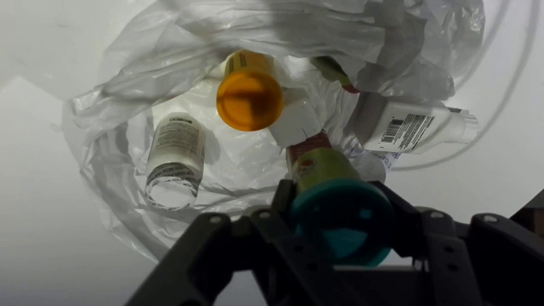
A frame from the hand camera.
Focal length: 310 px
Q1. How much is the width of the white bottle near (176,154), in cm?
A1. 4.4 cm

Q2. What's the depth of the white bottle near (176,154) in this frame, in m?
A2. 0.247 m

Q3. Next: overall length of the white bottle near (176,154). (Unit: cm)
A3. 8.9 cm

